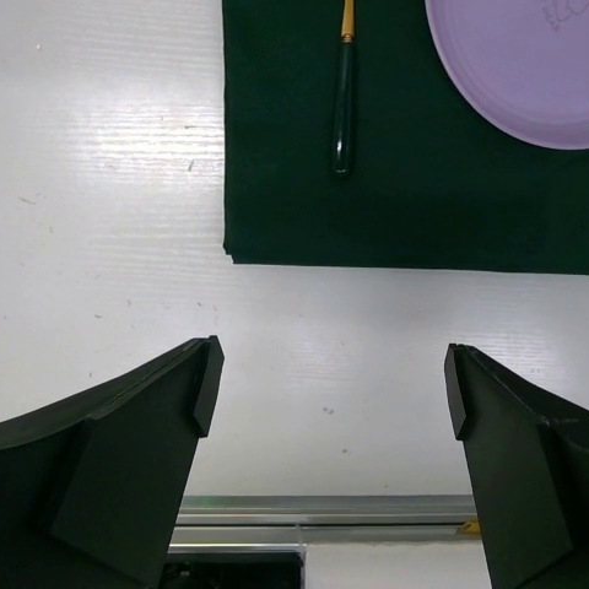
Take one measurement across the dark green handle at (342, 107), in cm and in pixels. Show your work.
Real size ≈ 8.5 cm
Endpoints: (341, 176), (345, 38)
Size in pixels = √((345 - 341)² + (176 - 38)²) = 138 px
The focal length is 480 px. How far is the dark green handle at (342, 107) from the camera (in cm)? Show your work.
Depth = focal length · real size / size in pixels = 480 · 8.5 / 138 = 29.6 cm
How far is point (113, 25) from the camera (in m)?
0.302
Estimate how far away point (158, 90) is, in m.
0.314
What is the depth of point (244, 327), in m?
0.365
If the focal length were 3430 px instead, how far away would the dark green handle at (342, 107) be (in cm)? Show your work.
Depth = focal length · real size / size in pixels = 3430 · 8.5 / 138 = 211.3 cm
